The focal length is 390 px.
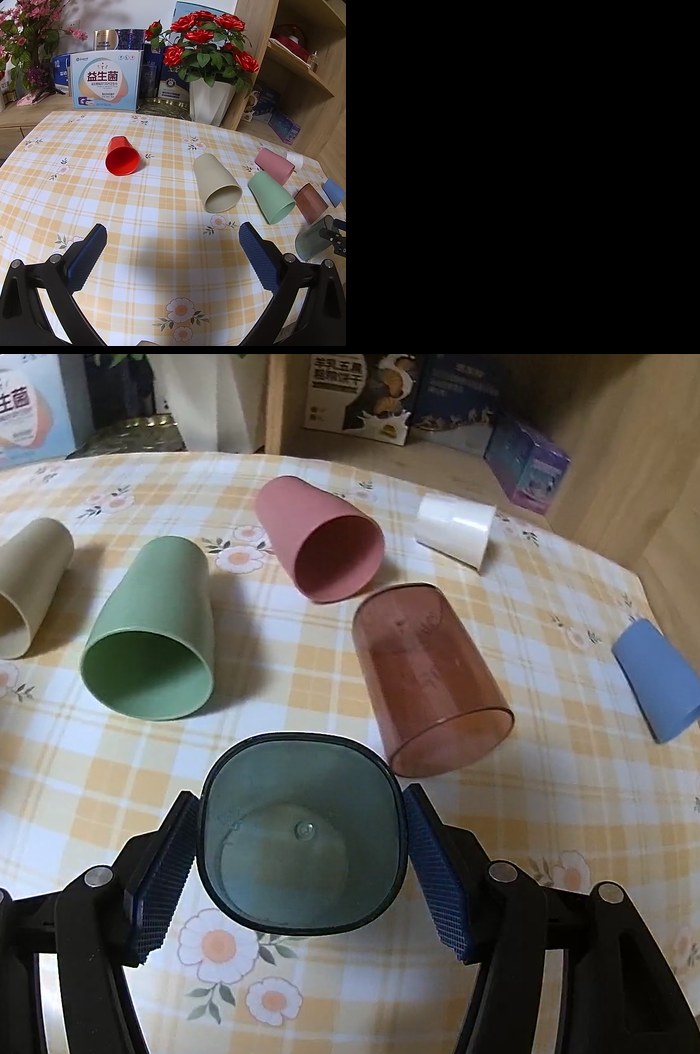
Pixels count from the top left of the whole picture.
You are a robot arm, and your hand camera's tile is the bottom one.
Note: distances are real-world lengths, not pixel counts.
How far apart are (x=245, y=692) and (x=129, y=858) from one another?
162mm

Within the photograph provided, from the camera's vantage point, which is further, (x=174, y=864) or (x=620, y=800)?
(x=620, y=800)

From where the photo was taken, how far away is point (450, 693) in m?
0.176

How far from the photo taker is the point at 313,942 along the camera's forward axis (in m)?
0.166

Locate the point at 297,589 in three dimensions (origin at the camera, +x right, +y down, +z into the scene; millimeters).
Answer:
(-34, -78, 257)

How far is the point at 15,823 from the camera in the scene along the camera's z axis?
154 millimetres

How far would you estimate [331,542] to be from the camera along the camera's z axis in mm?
291

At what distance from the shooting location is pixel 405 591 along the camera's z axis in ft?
0.707

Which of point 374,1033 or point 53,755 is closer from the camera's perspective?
point 374,1033

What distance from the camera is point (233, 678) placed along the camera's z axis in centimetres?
23.4

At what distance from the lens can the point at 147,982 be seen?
0.135m

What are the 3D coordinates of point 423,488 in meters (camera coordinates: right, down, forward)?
(0.098, -0.262, 0.427)

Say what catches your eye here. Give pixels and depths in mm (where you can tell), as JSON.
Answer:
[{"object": "dark box", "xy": [354, 378], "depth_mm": 456}, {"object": "blue cup", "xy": [663, 680]}, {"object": "translucent teal cup", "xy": [298, 839]}, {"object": "clear brown cup", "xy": [431, 680]}, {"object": "white cup", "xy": [455, 531], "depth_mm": 312}, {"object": "shelf", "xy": [431, 448], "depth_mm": 581}]

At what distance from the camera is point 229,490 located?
349 millimetres

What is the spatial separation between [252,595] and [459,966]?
0.903 ft

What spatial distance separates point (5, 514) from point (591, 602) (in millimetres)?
700

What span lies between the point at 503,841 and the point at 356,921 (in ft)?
0.510

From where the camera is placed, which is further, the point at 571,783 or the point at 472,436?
the point at 472,436
